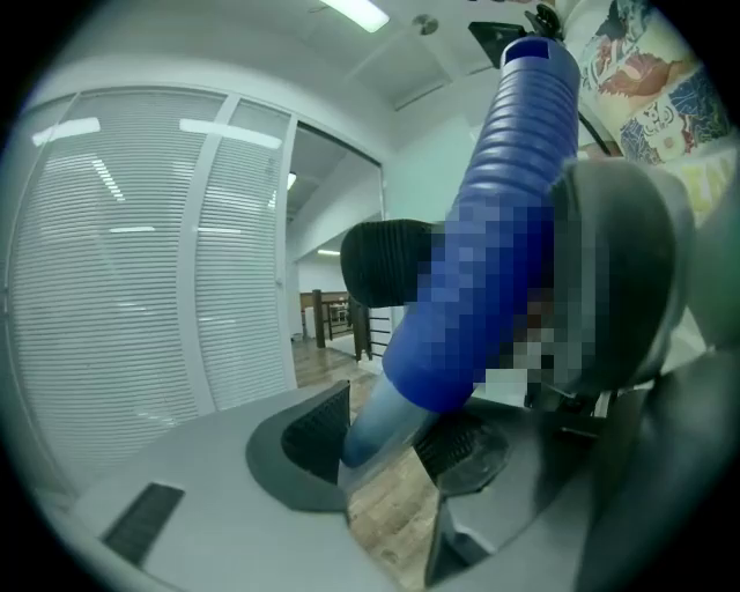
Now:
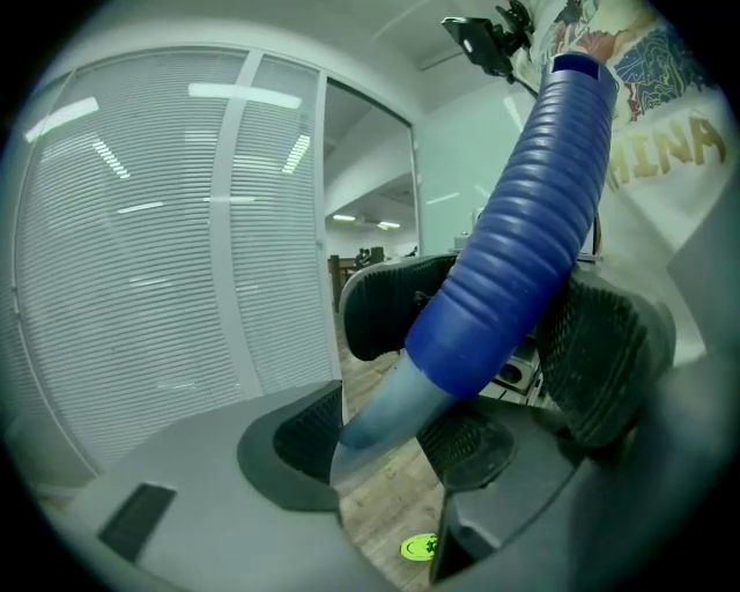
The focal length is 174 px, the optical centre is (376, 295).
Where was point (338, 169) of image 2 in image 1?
[323, 202]
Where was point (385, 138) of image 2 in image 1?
[365, 173]
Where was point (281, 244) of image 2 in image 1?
[242, 278]
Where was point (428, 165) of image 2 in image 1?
[397, 199]
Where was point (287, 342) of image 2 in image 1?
[245, 373]
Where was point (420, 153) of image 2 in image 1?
[388, 191]
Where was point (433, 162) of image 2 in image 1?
[401, 196]
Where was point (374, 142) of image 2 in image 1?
[355, 177]
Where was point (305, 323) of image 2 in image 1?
[264, 355]
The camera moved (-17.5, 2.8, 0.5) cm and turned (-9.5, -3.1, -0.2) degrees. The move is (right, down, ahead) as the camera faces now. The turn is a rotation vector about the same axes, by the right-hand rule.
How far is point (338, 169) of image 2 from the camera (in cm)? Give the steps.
Same point in image 1: (323, 202)
Lens distortion: too large to triangulate
Depth by eye ~ 300.5 cm
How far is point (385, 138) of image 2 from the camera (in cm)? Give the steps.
Same point in image 1: (365, 173)
Lens distortion: too large to triangulate
Depth by eye ~ 204.3 cm
